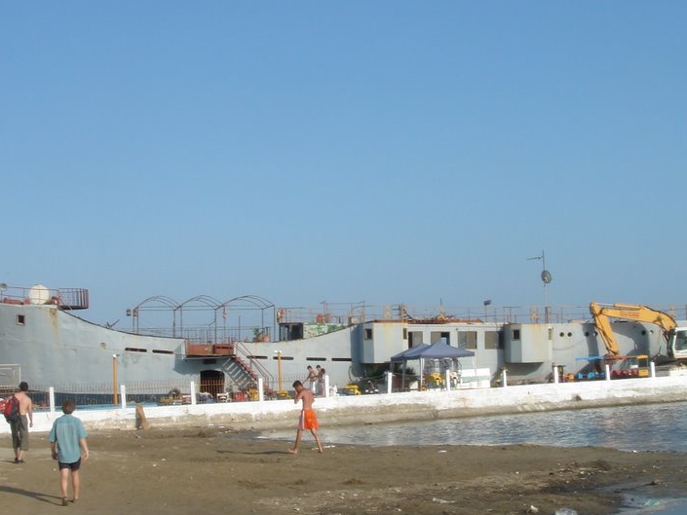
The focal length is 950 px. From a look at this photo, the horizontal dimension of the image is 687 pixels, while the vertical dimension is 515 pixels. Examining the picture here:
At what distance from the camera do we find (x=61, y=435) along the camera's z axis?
1287 centimetres

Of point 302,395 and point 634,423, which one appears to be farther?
point 634,423

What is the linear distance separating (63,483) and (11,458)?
671 cm

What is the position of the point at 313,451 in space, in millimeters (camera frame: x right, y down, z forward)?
(-655, 4229, 20716)

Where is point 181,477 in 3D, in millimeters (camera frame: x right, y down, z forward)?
(-2657, 3624, 15698)

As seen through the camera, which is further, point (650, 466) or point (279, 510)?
point (650, 466)

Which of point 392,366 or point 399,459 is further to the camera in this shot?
point 392,366

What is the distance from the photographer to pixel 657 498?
1414 centimetres

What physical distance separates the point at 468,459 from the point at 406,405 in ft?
47.8

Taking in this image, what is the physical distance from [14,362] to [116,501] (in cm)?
2772

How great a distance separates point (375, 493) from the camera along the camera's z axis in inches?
578

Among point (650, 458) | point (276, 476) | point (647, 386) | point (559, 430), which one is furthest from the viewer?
point (647, 386)

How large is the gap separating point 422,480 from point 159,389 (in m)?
25.2

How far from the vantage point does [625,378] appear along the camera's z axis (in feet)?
141

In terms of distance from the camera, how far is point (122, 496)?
13782mm

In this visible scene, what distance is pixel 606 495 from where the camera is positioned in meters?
14.5

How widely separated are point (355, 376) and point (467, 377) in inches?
248

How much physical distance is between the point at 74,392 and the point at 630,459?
85.4 feet

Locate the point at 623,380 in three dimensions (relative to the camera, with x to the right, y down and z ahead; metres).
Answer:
(11.85, 5.21, 39.89)

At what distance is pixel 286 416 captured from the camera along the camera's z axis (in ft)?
102

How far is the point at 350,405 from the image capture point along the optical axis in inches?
1287

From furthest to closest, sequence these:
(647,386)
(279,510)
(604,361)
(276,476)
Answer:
(604,361)
(647,386)
(276,476)
(279,510)

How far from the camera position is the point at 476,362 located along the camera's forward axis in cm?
4639
